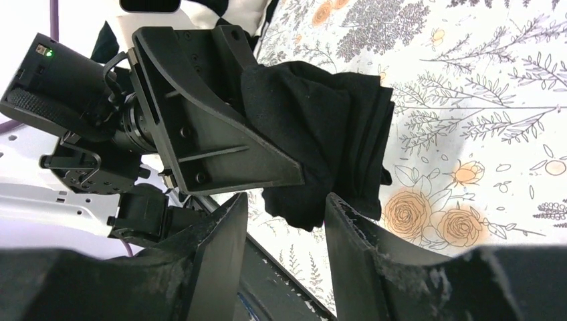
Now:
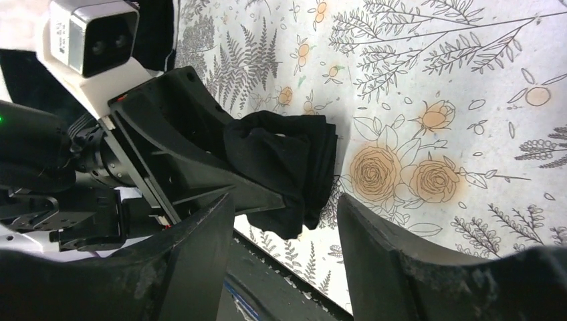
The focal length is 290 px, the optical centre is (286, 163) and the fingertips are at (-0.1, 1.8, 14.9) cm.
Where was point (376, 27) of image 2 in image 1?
[425, 97]
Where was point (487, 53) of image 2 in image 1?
[515, 129]
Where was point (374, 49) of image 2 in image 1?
[420, 113]
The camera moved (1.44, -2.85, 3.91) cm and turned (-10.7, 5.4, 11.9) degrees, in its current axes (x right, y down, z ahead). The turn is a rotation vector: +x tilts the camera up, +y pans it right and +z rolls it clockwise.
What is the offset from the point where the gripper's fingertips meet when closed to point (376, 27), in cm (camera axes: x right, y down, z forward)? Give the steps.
Match in image 1: (425, 97)
Lens distortion: small
Corrected for the turn = (425, 97) rotated by (10.7, -5.4, -11.9) degrees = (379, 15)
Parallax in y = 15 − 27 = -12 px
Pixels from centre = 15 − 163 = -148 px
Depth = (focal length × move down − pixels from centre × move ahead) ÷ parallax = (290 × (-2.85) − (-148) × 3.91) ÷ (-12) = (-826.5 − (-578.68)) ÷ (-12) = -247.82 ÷ (-12) = 20.7 cm
Right of the camera ≈ 6.5 cm
Down from the camera ≈ -9.8 cm
From the fingertips = (right, down, depth) − fingertips = (6.5, -9.8, 20.7) − (-0.1, 1.8, 14.9) = (6.6, -11.6, 5.8) cm
Would the fingertips close on that exact spot? no
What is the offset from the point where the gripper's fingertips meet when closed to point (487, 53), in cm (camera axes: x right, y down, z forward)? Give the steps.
Match in image 1: (515, 129)
Lens distortion: small
Corrected for the turn = (515, 129) rotated by (10.7, -5.4, -11.9) degrees = (467, 33)
Parallax in x = 467 − 487 = -20 px
Pixels from centre = 467 − 286 = 181 px
Depth = (focal length × move right − pixels from centre × move ahead) ÷ parallax = (290 × 1.44 − 181 × 3.91) ÷ (-20) = (417.6 − 707.71) ÷ (-20) = -290.11 ÷ (-20) = 14.5 cm
Right of the camera ≈ 10.2 cm
Down from the camera ≈ -5.6 cm
From the fingertips = (right, down, depth) − fingertips = (10.2, -5.6, 14.5) − (-0.1, 1.8, 14.9) = (10.3, -7.4, -0.4) cm
Would the fingertips close on that exact spot? no
